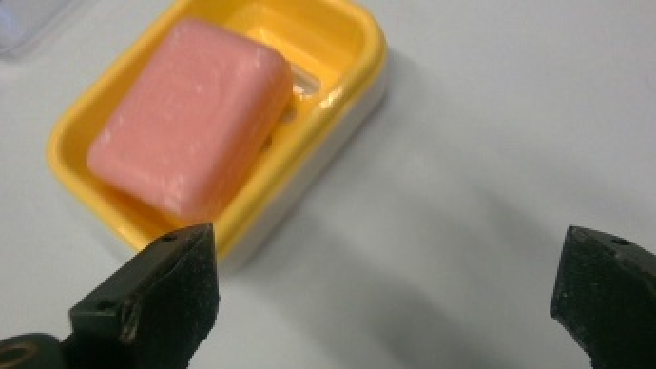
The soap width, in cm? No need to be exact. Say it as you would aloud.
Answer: six centimetres
